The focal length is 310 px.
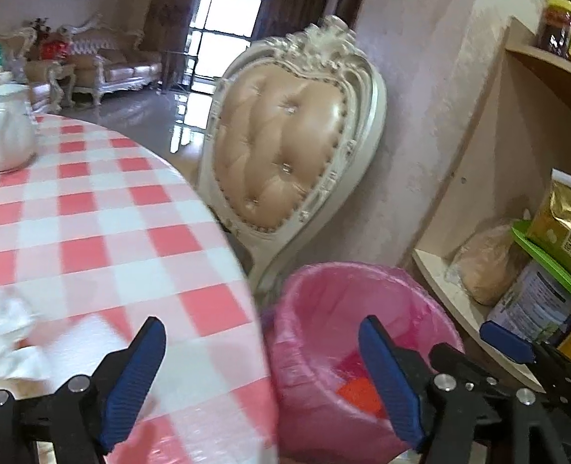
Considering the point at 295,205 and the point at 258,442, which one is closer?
the point at 258,442

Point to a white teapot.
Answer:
(4, 134)

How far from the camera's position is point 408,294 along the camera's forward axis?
393mm

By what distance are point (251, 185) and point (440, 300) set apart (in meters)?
0.46

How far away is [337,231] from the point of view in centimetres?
65.8

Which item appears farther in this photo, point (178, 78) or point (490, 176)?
point (178, 78)

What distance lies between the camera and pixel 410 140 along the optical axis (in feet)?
1.51

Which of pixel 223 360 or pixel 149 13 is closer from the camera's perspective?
pixel 223 360

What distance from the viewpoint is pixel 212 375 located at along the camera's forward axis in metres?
0.23

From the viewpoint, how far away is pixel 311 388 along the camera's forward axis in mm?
227

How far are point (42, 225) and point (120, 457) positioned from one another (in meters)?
0.29

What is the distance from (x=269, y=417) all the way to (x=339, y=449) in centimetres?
7.8

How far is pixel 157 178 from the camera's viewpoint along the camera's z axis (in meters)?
0.47

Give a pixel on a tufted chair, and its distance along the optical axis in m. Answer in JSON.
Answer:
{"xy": [289, 149], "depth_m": 0.594}

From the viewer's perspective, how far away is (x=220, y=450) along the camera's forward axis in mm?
176

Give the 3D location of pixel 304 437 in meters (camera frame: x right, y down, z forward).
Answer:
(0.021, 0.183, 0.231)

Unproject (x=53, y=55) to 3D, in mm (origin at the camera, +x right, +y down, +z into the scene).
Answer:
(-2535, -2032, 2276)

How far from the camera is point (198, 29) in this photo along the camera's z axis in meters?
4.45

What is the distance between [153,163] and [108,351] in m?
0.42
